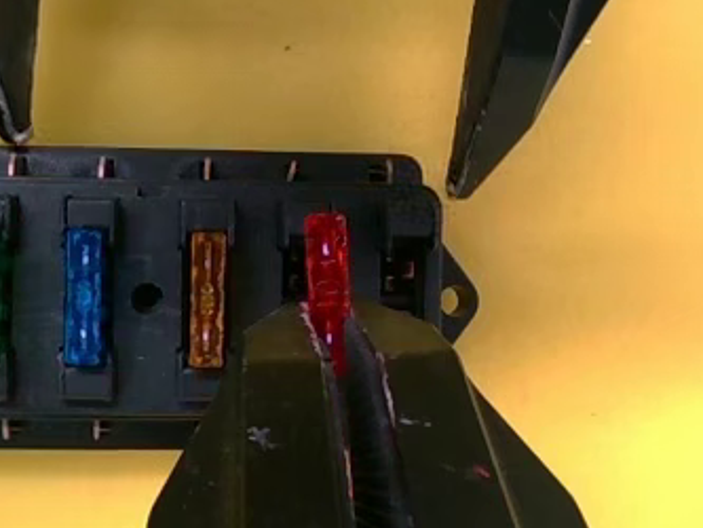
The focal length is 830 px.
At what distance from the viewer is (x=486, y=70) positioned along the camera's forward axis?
4.74 inches

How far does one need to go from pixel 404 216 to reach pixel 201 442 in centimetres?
6.6

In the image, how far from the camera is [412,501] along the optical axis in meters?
0.06

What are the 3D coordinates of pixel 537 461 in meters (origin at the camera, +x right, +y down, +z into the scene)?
(0.015, 0.016, 0.071)

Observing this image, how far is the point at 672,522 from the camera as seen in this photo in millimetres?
160

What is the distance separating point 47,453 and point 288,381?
82 millimetres

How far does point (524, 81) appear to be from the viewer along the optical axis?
0.12 metres

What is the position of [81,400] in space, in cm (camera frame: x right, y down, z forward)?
(-4.1, 2.1, 12.2)

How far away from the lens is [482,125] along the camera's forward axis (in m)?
0.12

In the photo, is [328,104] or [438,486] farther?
[328,104]

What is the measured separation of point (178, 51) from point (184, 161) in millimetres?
28

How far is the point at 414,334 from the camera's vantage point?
0.08 m

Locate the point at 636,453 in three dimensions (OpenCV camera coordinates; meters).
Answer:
(0.052, 0.035, 0.159)

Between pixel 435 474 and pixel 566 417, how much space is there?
0.317 ft

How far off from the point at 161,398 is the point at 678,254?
99mm

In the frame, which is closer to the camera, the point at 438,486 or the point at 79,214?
the point at 438,486

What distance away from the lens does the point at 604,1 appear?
4.51 inches

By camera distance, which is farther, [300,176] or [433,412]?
[300,176]

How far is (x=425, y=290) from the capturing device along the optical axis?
129mm

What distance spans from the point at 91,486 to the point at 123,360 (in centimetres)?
2.9

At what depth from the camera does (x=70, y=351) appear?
0.12 metres
